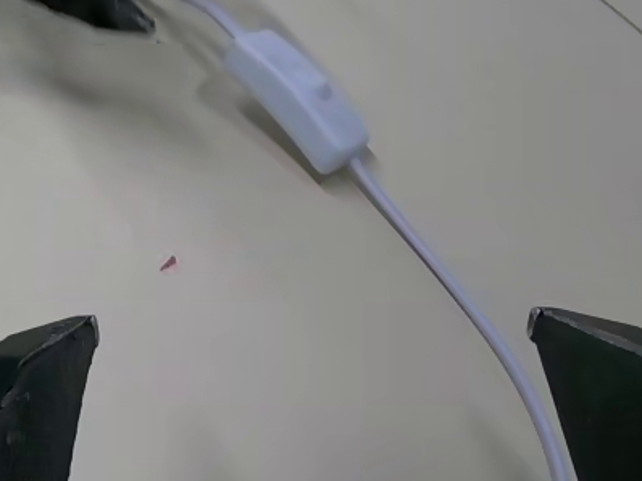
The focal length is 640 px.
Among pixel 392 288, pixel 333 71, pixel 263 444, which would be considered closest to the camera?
pixel 263 444

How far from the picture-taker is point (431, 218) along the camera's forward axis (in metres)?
0.231

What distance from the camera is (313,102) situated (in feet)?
0.738

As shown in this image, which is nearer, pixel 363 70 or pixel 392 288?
pixel 392 288

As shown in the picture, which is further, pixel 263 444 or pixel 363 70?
pixel 363 70

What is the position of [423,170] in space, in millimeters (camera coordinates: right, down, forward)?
(37, -26, 243)

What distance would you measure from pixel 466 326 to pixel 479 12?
0.157m

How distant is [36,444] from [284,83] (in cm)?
17.4

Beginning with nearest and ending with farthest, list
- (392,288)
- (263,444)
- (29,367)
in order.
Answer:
(29,367) → (263,444) → (392,288)

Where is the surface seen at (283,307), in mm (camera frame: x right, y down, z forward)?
(-13, 22, 207)

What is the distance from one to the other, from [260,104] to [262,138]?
0.018 m

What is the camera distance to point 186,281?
0.209 meters

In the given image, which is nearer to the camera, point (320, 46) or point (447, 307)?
point (447, 307)

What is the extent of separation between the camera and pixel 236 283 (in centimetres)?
21.0

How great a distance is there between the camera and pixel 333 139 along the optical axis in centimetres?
22.4

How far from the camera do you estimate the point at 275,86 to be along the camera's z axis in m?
0.227

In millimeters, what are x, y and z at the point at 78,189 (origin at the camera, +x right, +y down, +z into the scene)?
(-88, -19, 225)

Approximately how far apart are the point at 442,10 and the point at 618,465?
0.822ft

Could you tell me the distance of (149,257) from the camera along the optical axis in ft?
0.698

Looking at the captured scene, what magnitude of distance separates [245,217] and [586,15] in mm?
184

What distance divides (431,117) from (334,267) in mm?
80

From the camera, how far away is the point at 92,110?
246 mm

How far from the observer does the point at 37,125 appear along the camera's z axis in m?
0.239
